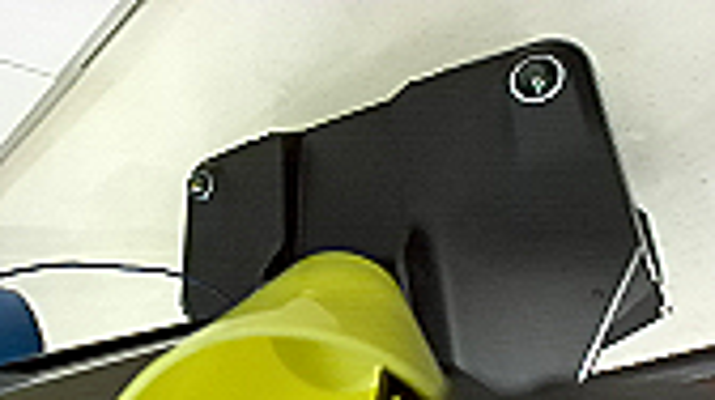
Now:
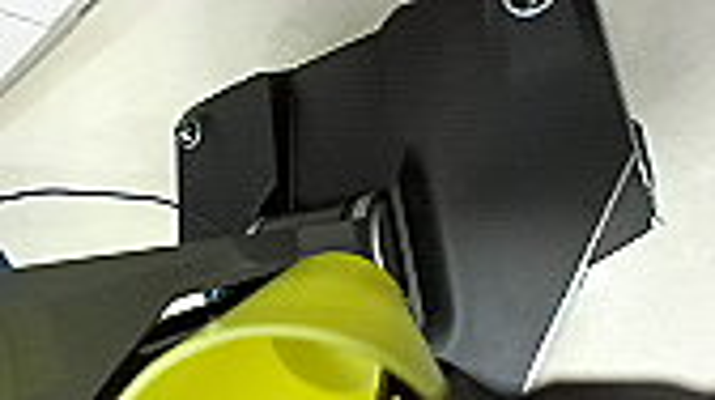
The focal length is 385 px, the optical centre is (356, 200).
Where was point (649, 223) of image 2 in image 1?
[657, 312]
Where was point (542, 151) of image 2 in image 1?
[548, 234]
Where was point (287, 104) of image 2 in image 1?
[298, 164]
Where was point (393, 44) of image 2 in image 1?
[404, 118]
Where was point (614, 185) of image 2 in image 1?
[623, 275]
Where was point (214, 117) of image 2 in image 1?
[227, 171]
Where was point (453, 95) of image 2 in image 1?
[460, 172]
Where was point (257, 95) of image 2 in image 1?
[269, 154]
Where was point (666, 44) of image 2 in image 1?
[668, 126]
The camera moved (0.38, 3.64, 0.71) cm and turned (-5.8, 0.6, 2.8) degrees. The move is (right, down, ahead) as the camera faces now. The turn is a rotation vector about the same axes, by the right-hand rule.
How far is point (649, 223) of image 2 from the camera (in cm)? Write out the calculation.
Match in image 1: (657, 312)
Lens distortion: small
With the camera's turn undone = (657, 312) rotated by (5.8, -0.6, -2.8) degrees = (648, 256)
Shift in y = 256 − 223 = 33 px
Pixels from centre = 256 − 200 = 56 px
Depth = (focal length × move down − pixels from centre × move ahead) ÷ shift = (385 × 3.64 − 56 × 0.71) ÷ 33 = (1401.4 − 39.76) ÷ 33 = 1361.64 ÷ 33 = 41.3 cm
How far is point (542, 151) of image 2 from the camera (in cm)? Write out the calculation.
Match in image 1: (548, 234)
Lens distortion: small
With the camera's turn undone = (548, 234) rotated by (5.8, -0.6, -2.8) degrees = (543, 186)
Shift in y = 186 − 151 = 35 px
Pixels from centre = 186 − 200 = -14 px
Depth = (focal length × move down − pixels from centre × move ahead) ÷ shift = (385 × 3.64 − (-14) × 0.71) ÷ 35 = (1401.4 − (-9.94)) ÷ 35 = 1411.34 ÷ 35 = 40.3 cm
